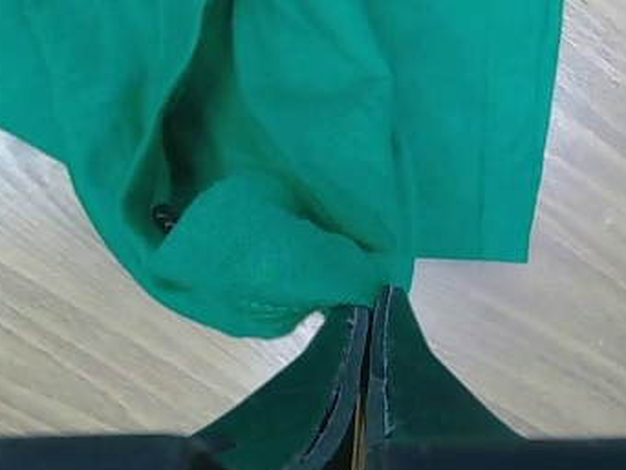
Need to know the nearer one: pixel column 37, row 10 or pixel column 121, row 395.

pixel column 37, row 10

Tell me how far into the scene pixel column 224, row 63 sits, measured from the camera. In millimeters, please.

267 mm

Estimate the camera's range to pixel column 425, row 68. In millimeters, please.

275 mm

What's the distance from my viewpoint to pixel column 211, row 145? In millimeters, please.

276 mm

More than 600 mm between the camera and pixel column 420, row 295? Answer yes or no.

no

Please tell me the depth of pixel column 237, row 416 as seen from the camera. In millimeters, please.

87 mm

